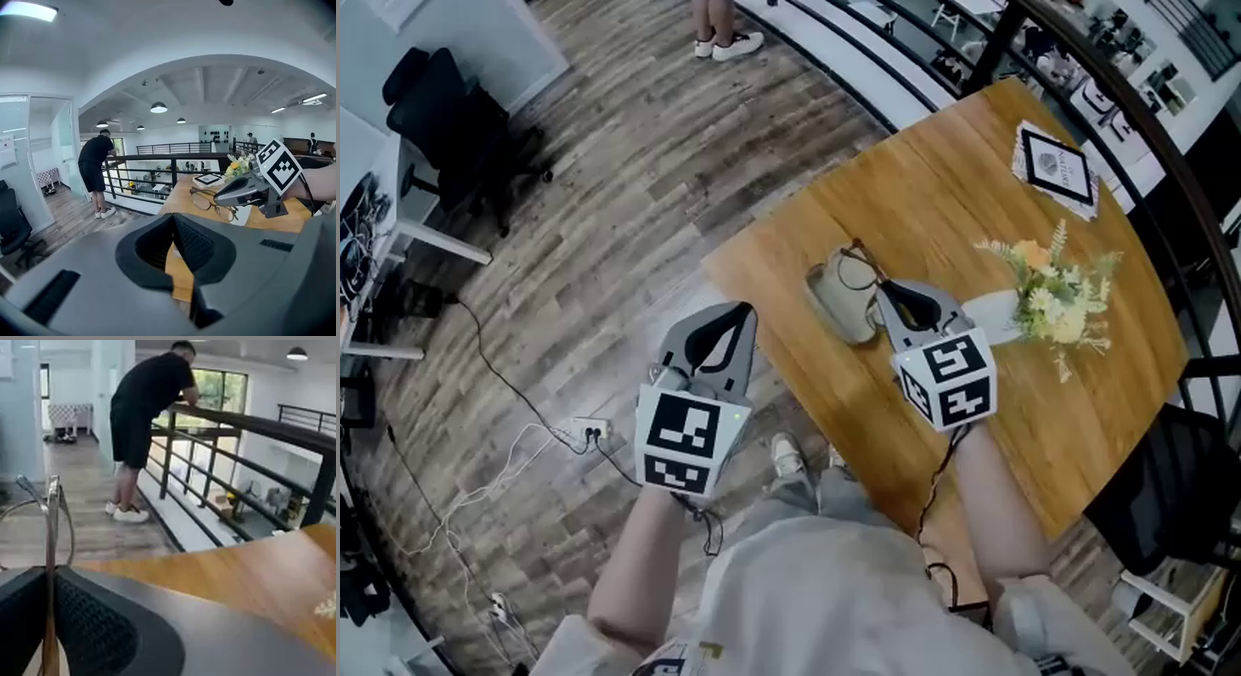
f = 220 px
Looking at the lens seen at 29,522 and the spot at 152,383, what sits nearer the lens is the spot at 152,383.
Comparing how far the spot at 220,354 and the spot at 26,520 are from the camera, the nearer is the spot at 26,520.
The spot at 220,354 lies at a distance from the lens seen at 29,522 of about 559 centimetres.
Relative to the camera, the spot at 193,525 sits at a depth of 196 centimetres.
The camera is separated from the spot at 110,373 by 236 centimetres.
